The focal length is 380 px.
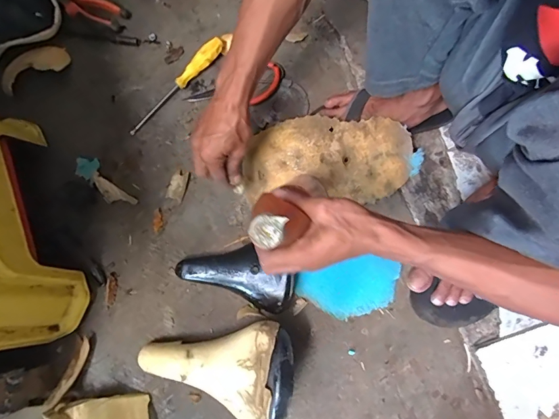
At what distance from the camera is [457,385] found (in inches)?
22.25

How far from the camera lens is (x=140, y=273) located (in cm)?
60.5

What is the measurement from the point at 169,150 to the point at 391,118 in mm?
367

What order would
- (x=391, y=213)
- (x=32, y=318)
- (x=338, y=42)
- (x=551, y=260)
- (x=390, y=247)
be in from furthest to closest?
(x=338, y=42) > (x=391, y=213) > (x=32, y=318) > (x=390, y=247) > (x=551, y=260)

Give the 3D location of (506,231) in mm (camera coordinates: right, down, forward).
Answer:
(209, 20, 348)

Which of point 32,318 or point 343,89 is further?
point 343,89

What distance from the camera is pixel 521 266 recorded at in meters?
0.352

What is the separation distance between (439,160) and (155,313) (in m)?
0.524

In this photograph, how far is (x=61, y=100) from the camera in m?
0.667

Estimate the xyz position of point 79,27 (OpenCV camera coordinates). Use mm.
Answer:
(-363, -331, 687)

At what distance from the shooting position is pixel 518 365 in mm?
556

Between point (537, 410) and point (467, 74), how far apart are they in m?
0.481

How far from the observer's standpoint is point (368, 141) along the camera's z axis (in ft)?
1.926

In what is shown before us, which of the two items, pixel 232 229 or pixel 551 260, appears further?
pixel 232 229

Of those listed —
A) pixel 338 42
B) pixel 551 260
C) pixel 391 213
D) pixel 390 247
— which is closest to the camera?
pixel 551 260

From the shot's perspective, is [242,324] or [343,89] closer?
[242,324]

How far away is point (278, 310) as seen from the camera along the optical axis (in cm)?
57.4

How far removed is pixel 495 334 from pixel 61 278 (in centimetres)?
64.2

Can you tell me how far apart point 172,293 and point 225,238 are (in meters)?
0.120

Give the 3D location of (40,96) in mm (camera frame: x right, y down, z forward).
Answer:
(-418, -197, 663)

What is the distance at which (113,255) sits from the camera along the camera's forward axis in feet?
2.004

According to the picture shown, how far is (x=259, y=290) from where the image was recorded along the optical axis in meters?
0.574

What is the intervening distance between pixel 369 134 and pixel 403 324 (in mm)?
297
